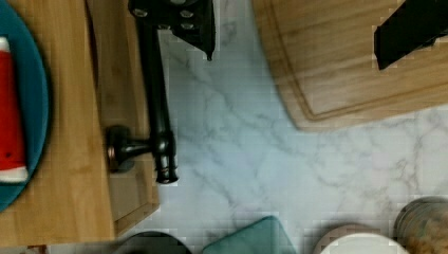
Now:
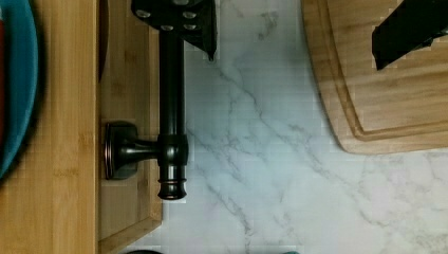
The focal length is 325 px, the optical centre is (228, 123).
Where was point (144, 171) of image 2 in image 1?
[140, 165]
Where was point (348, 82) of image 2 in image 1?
[297, 76]
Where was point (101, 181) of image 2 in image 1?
[109, 175]
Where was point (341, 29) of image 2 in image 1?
[288, 33]
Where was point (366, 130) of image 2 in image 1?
[315, 113]
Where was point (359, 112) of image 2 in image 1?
[308, 99]
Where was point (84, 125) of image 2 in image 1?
[90, 132]
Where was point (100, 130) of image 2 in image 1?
[103, 134]
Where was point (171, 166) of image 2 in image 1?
[164, 157]
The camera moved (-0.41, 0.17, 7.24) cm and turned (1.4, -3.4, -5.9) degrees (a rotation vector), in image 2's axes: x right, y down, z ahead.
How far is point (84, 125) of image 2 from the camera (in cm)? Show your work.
Same point in image 1: (90, 132)
Lens distortion: small
Without the rotation = (90, 132) rotated by (-1.4, 3.4, 5.9) degrees = (112, 127)
Disparity in x = 112 - 84 = 28 px
Pixels from centre = 112 - 228 = -116 px
Depth = (focal length · move right - pixels from centre · move ahead) / disparity = (325 · (-0.41) - (-116) · 7.24) / 28 = (-133.25 - (-839.84)) / 28 = 706.59 / 28 = 25.2 cm
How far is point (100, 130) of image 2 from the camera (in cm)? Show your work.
Same point in image 1: (103, 134)
Lens distortion: small
Without the rotation = (103, 134) rotated by (-1.4, 3.4, 5.9) degrees = (124, 130)
Disparity in x = 124 - 100 = 24 px
Pixels from centre = 124 - 228 = -104 px
Depth = (focal length · move right - pixels from centre · move ahead) / disparity = (325 · (-0.41) - (-104) · 7.24) / 24 = (-133.25 - (-752.96)) / 24 = 619.71 / 24 = 25.8 cm
